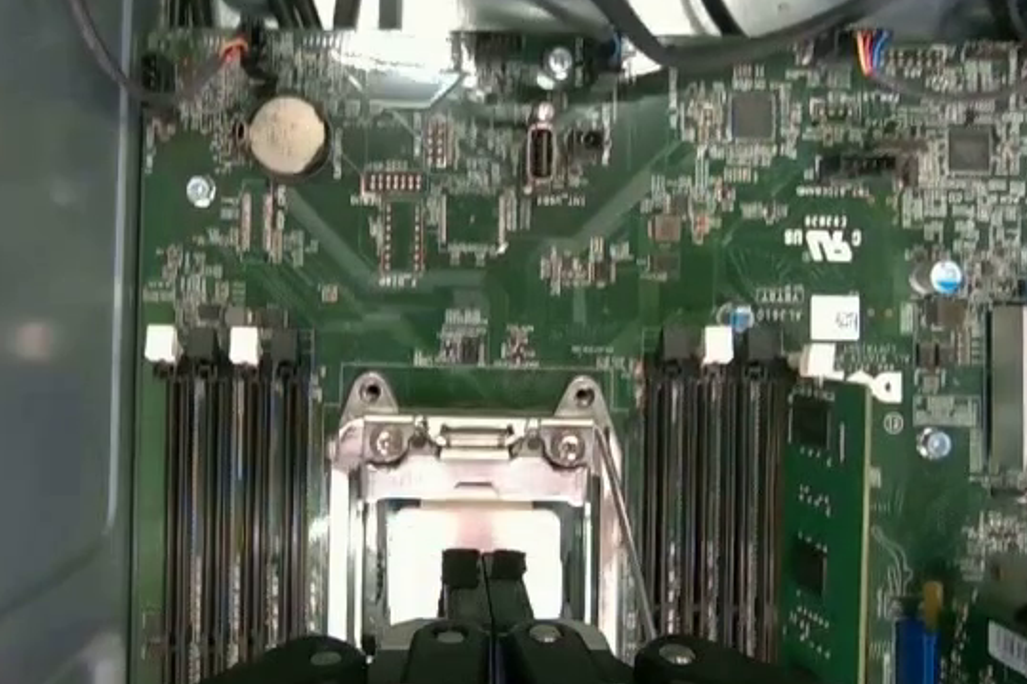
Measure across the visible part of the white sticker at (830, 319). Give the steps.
Actual size ~ 1.3 cm
Endpoints: (810, 319), (860, 319)
Size in the image = 860 - 810 = 50 px
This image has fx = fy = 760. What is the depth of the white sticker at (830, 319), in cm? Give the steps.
Depth = focal length * actual size / size in the image = 760 * 1.3 / 50 = 19.8 cm
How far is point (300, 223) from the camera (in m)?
0.200
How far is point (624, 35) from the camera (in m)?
0.176
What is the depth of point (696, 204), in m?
0.200
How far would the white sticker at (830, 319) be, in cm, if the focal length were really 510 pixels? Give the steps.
Depth = focal length * actual size / size in the image = 510 * 1.3 / 50 = 13.3 cm
